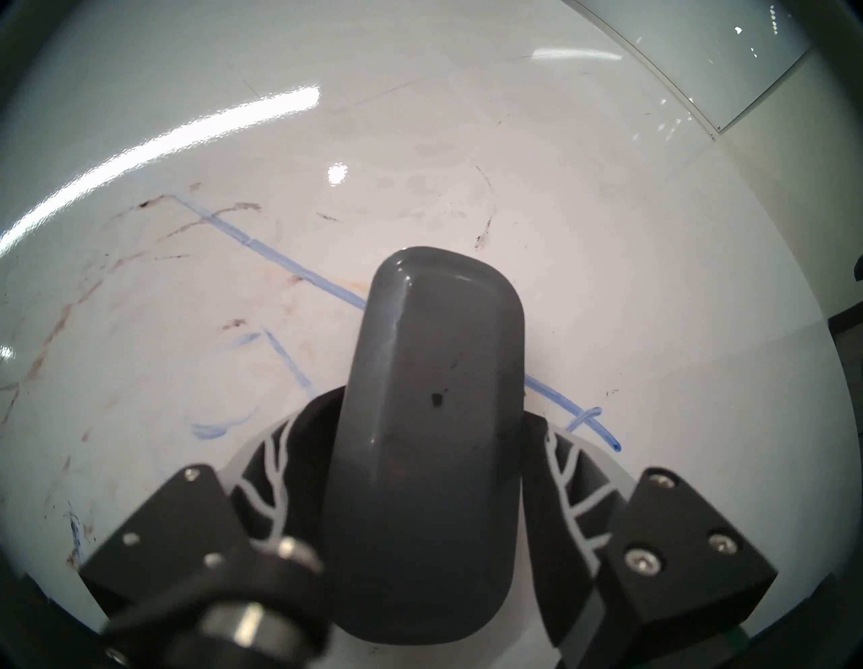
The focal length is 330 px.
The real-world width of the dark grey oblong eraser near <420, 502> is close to 0.055 m.
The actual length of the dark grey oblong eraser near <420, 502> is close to 0.117 m.
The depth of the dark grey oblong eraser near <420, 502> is 0.085 m.
